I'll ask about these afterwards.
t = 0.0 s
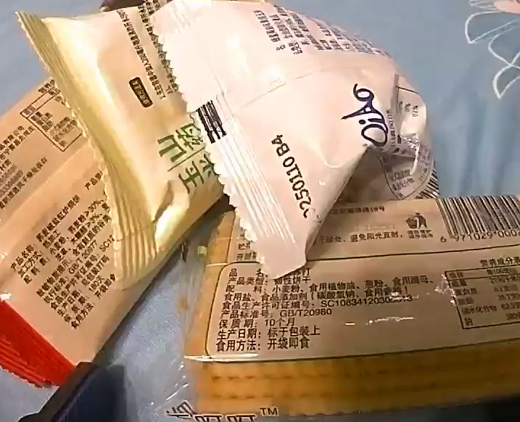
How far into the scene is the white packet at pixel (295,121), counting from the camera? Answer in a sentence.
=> The estimated depth of the white packet at pixel (295,121) from the camera is 10.4 centimeters.
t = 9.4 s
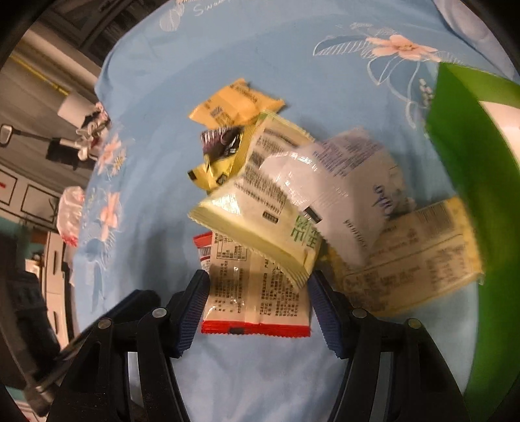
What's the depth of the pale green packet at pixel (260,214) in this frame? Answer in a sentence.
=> The camera is separated from the pale green packet at pixel (260,214) by 10.1 centimeters.
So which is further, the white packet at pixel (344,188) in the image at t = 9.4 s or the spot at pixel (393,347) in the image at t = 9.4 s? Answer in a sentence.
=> Looking at the white packet at pixel (344,188) in the image at t = 9.4 s and the spot at pixel (393,347) in the image at t = 9.4 s, the one further back is the white packet at pixel (344,188) in the image at t = 9.4 s.
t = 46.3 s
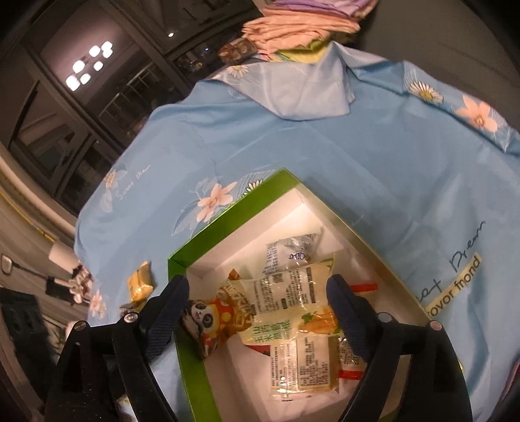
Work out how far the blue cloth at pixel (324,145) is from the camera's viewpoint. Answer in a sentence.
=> From the lens, the blue cloth at pixel (324,145) is about 33.9 centimeters away.
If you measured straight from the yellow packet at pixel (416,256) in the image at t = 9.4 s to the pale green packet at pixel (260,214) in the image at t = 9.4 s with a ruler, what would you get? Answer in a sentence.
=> The yellow packet at pixel (416,256) in the image at t = 9.4 s and the pale green packet at pixel (260,214) in the image at t = 9.4 s sit about 9.2 centimeters from each other.
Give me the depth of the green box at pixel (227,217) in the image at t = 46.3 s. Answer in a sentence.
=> The distance between the lens and the green box at pixel (227,217) in the image at t = 46.3 s is 25.0 centimeters.
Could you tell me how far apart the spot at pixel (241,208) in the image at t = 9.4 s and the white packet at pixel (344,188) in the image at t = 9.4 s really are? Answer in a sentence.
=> Measured point to point, the spot at pixel (241,208) in the image at t = 9.4 s and the white packet at pixel (344,188) in the image at t = 9.4 s are 5.2 centimeters apart.
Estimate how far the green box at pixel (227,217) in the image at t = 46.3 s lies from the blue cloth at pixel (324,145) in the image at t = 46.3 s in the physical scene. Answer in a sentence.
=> The straight-line distance between the blue cloth at pixel (324,145) in the image at t = 46.3 s and the green box at pixel (227,217) in the image at t = 46.3 s is 22.9 centimeters.
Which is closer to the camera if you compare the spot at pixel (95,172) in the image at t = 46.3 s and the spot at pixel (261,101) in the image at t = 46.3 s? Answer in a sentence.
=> Measured from the camera, the closer of the spot at pixel (95,172) in the image at t = 46.3 s and the spot at pixel (261,101) in the image at t = 46.3 s is the spot at pixel (261,101) in the image at t = 46.3 s.
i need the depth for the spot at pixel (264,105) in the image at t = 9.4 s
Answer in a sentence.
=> The range from the camera to the spot at pixel (264,105) in the image at t = 9.4 s is 16.6 centimeters.
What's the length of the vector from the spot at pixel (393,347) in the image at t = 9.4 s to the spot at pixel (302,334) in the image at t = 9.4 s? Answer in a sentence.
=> The Euclidean distance from the spot at pixel (393,347) in the image at t = 9.4 s to the spot at pixel (302,334) in the image at t = 9.4 s measures 6.2 centimeters.
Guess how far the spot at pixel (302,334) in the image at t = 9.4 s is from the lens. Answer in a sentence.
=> From where the picture was taken, the spot at pixel (302,334) in the image at t = 9.4 s is about 11.0 centimeters away.
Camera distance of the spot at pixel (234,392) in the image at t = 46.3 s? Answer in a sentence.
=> The distance from the camera to the spot at pixel (234,392) in the image at t = 46.3 s is 16.5 centimeters.
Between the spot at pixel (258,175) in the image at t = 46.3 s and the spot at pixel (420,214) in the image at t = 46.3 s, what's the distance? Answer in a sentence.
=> The distance separating the spot at pixel (258,175) in the image at t = 46.3 s and the spot at pixel (420,214) in the image at t = 46.3 s is roughly 28.2 centimeters.
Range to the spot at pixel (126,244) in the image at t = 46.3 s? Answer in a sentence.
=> The depth of the spot at pixel (126,244) in the image at t = 46.3 s is 56.9 centimeters.
